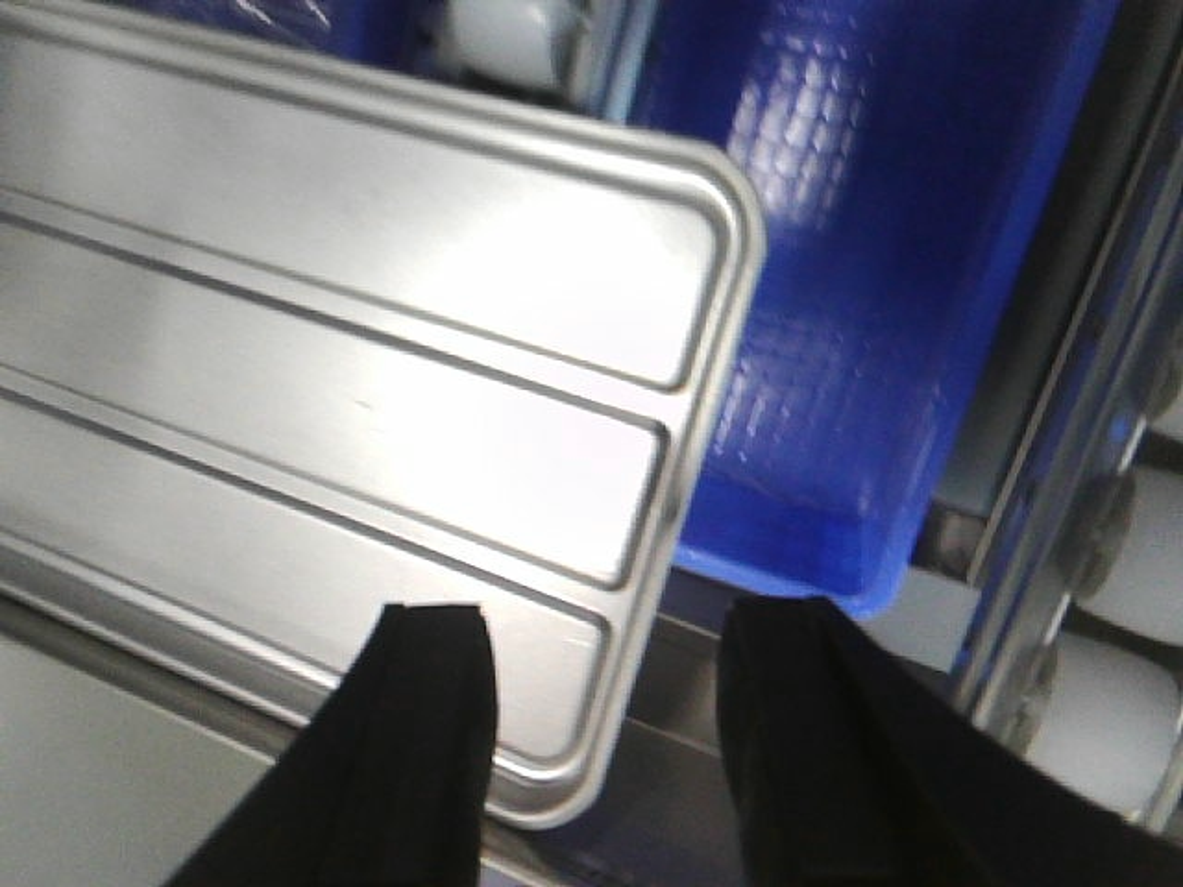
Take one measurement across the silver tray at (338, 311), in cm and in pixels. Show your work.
Actual size ≈ 13.2 cm
Opposite edges: (249, 700), (392, 77)
Apparent size = √((392 − 249)² + (700 − 77)²) = 639 px
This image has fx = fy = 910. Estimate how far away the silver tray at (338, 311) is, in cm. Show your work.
Distance = focal length × actual size / apparent size = 910 × 13.2 / 639 = 18.8 cm
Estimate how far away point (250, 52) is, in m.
0.178
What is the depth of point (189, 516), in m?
0.196
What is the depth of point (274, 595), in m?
0.193
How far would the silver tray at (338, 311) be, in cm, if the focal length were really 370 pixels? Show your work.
Distance = focal length × actual size / apparent size = 370 × 13.2 / 639 = 7.6 cm
